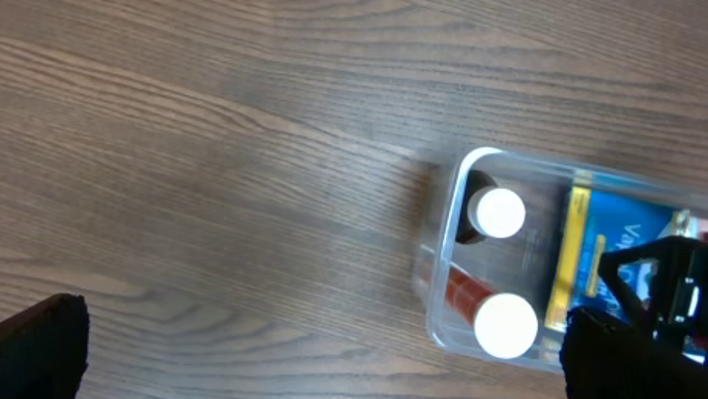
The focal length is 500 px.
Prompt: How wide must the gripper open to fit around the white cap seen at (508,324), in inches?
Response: About 1.4 in.

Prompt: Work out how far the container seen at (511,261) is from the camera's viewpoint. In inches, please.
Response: About 16.2 in.

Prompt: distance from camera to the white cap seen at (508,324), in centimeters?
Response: About 26.6 cm.

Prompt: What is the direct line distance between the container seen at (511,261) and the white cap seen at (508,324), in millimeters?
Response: About 155 mm.

